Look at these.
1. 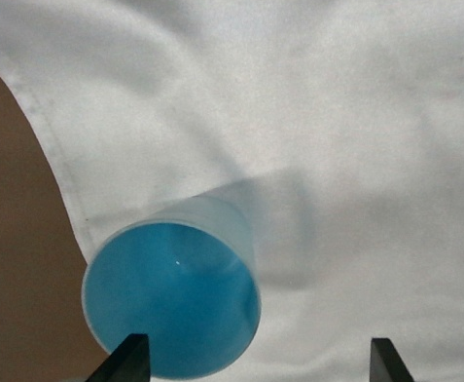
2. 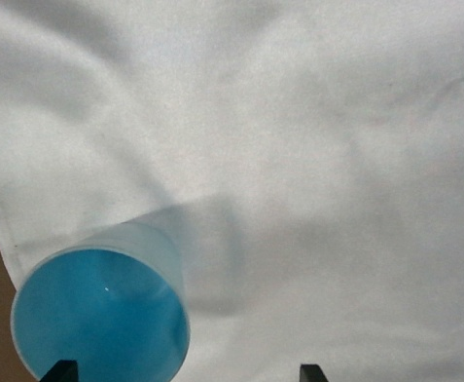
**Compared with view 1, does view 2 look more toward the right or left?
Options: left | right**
right

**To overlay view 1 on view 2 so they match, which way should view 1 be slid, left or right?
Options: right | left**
left

